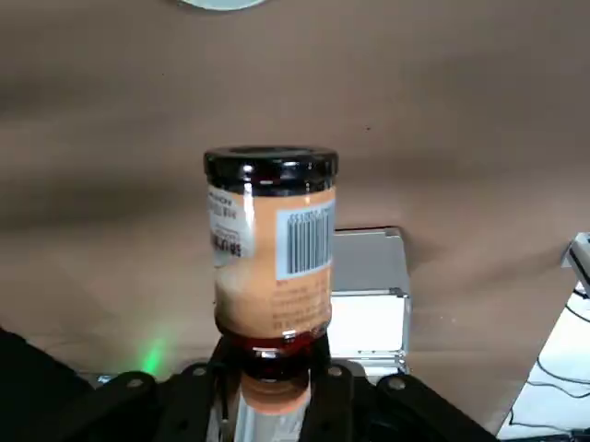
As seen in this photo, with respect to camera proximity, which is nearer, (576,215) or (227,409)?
(227,409)

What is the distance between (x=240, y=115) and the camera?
0.405 m

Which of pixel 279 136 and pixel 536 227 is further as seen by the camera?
pixel 536 227

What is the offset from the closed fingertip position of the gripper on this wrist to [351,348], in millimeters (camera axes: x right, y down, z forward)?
(91, 134, 383)

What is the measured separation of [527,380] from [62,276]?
3.345 ft

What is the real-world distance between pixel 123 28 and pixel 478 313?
2.217 ft

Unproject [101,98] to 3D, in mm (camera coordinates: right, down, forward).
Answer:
(-222, -145, 404)

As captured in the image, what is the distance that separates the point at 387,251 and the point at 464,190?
123mm

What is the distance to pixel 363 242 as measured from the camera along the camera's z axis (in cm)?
49.0

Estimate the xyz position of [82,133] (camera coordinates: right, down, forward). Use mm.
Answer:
(-265, -115, 440)

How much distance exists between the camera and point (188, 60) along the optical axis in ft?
1.197

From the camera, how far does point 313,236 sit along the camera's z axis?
11.0 centimetres

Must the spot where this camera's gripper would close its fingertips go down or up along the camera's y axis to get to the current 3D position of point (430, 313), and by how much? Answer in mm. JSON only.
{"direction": "down", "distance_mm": 110}

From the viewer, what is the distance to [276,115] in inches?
15.79

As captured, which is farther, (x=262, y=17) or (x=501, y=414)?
(x=501, y=414)

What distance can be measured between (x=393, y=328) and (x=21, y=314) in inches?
32.05

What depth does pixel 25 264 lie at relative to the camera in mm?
656

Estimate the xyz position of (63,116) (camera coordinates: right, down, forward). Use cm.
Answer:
(-28.0, -13.2, 42.5)

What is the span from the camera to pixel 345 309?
17.88 inches

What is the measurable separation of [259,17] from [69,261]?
0.545 metres

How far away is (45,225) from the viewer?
571 mm

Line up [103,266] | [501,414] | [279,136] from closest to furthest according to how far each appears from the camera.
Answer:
[279,136], [103,266], [501,414]

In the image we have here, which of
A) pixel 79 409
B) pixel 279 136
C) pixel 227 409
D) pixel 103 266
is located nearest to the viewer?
pixel 79 409

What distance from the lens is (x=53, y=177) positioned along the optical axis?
495 mm

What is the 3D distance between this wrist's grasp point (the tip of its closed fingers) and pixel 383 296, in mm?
295

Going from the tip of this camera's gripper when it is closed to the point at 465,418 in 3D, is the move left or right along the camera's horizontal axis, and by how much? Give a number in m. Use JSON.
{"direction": "right", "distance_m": 0.050}

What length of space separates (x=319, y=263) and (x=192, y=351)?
0.833m
